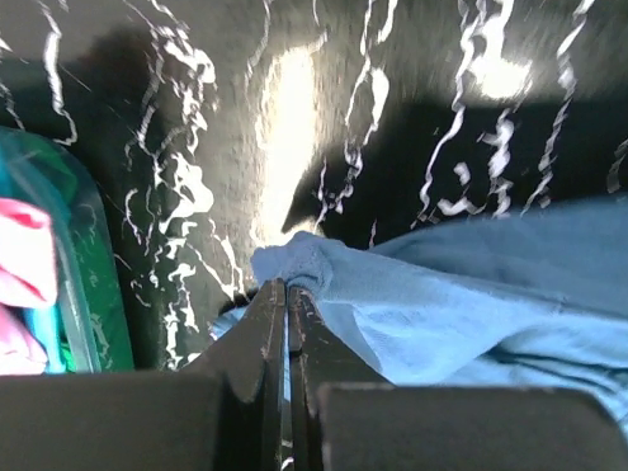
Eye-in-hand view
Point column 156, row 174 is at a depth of 314 millimetres.
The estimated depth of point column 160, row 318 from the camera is 366 millimetres.
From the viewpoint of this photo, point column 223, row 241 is 327 millimetres away.
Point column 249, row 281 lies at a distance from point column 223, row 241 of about 33 millimetres.
